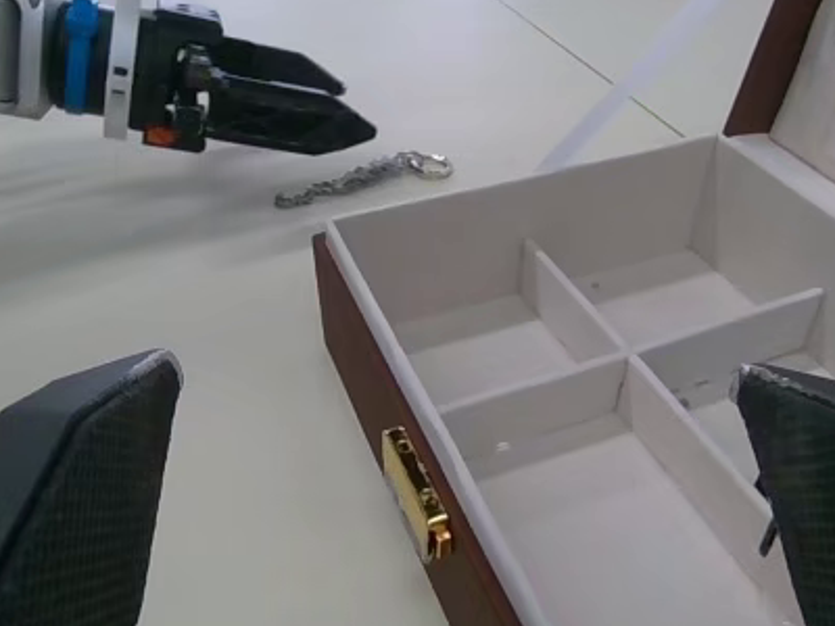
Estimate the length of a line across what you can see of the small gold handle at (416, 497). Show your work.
True size ≈ 3.6 cm
Endpoints: (388, 431), (442, 556)
Apparent size = √((442 - 388)² + (556 - 431)²) = 136 px
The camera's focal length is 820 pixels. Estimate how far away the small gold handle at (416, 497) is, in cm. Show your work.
Distance from the camera = focal length × true size / apparent size = 820 × 3.6 / 136 = 21.7 cm
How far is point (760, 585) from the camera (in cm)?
22.2
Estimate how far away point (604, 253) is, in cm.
32.4
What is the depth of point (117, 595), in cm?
8.0
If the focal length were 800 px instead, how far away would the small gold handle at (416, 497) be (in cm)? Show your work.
Distance from the camera = focal length × true size / apparent size = 800 × 3.6 / 136 = 21.2 cm
